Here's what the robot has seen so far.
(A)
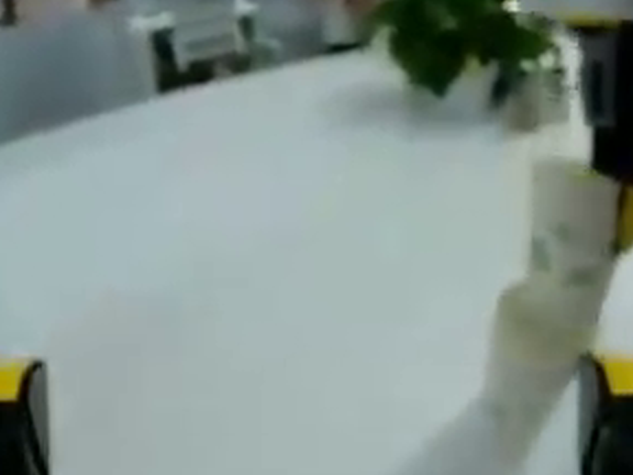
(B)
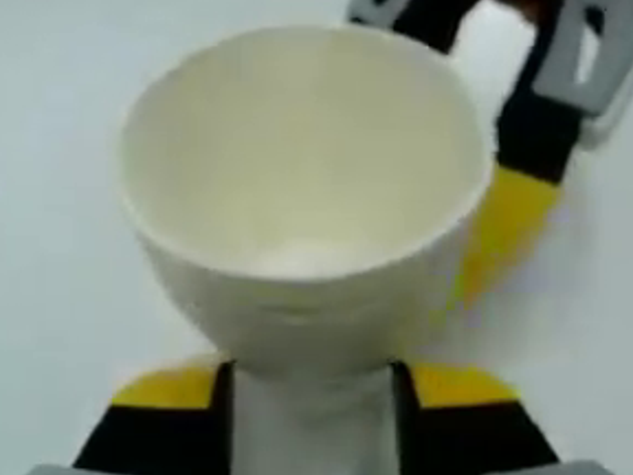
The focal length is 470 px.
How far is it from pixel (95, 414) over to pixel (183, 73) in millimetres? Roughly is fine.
About 139 millimeters
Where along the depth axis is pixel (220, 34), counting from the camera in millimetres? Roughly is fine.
About 334 millimeters
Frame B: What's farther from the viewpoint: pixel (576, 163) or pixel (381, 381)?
Pixel (576, 163)
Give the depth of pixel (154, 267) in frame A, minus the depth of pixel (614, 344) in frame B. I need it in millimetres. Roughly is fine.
345 millimeters
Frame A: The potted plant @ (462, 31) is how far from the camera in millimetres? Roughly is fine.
About 732 millimeters
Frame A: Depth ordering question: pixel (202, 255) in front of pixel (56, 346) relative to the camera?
No
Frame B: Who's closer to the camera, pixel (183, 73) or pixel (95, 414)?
Pixel (183, 73)
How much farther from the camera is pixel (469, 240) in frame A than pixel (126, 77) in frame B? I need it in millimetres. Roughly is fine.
234 millimeters
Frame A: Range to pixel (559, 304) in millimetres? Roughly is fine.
About 243 millimeters
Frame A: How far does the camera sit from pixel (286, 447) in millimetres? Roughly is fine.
About 323 millimeters
